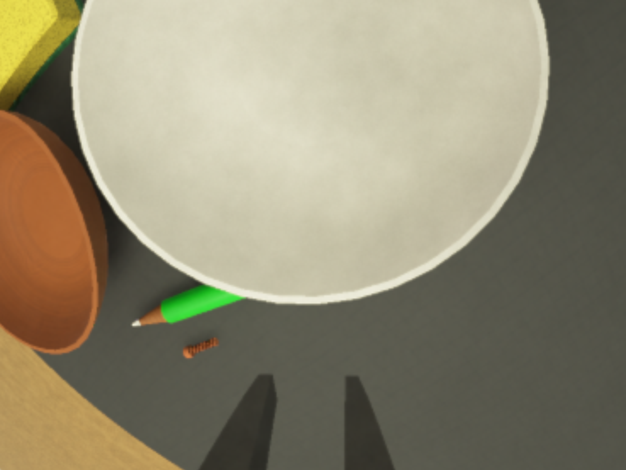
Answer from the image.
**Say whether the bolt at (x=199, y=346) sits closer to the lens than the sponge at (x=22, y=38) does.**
Nope.

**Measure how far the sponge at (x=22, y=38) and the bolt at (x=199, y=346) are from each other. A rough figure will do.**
206 mm.

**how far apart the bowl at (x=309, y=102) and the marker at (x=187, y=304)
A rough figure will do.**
122 mm.

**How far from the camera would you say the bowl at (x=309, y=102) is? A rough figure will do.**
154 mm.

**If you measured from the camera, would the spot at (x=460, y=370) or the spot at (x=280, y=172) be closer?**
The spot at (x=280, y=172).

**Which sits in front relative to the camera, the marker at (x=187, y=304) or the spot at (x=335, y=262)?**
The spot at (x=335, y=262).

